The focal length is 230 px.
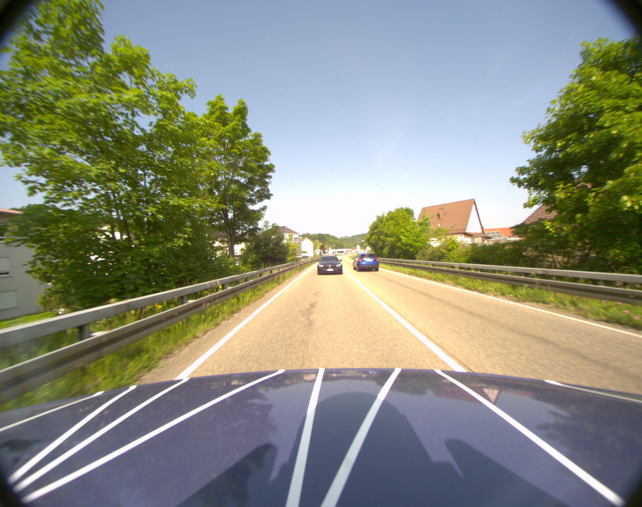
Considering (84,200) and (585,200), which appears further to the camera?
(585,200)

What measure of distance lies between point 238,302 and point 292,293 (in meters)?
2.85

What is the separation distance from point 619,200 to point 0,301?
3490cm

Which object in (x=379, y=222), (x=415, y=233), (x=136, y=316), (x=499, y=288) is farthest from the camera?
(x=379, y=222)

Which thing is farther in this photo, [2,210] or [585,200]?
[2,210]

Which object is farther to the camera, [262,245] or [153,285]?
[262,245]

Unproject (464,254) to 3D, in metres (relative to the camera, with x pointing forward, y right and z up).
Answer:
(12.84, 8.10, 0.08)

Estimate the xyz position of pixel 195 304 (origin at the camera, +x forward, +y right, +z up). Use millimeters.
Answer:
(7610, -4294, -1629)

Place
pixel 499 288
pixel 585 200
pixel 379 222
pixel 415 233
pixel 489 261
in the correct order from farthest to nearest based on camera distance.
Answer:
pixel 379 222
pixel 415 233
pixel 489 261
pixel 499 288
pixel 585 200

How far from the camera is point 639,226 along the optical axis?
6.38 metres

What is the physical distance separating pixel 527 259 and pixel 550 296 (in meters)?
4.24

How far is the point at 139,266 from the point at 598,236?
498 inches

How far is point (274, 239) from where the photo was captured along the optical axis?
20303 millimetres

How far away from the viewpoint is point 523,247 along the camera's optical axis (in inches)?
358

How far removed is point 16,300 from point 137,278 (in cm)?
2457

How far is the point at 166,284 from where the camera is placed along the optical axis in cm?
670

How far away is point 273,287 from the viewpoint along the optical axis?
10996 mm

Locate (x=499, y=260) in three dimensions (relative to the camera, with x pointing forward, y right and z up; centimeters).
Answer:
(1033, 811, -21)

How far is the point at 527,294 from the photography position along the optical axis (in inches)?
260

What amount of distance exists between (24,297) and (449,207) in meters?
57.1

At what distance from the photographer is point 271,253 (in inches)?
795

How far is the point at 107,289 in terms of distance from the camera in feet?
19.4

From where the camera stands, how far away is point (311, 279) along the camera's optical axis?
1505 cm
